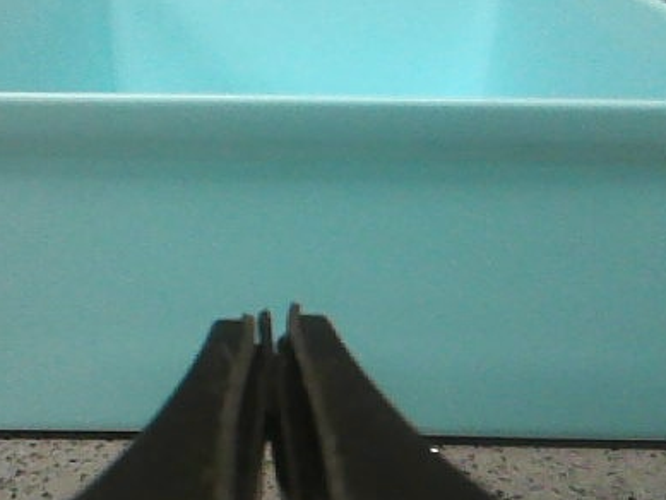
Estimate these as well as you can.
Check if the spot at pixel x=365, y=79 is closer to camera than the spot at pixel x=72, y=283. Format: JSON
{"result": false}
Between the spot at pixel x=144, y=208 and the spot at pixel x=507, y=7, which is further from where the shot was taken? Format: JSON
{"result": "spot at pixel x=507, y=7"}
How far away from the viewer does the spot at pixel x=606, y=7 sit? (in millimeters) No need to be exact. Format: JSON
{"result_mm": 336}
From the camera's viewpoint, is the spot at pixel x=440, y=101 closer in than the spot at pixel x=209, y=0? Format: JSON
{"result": true}
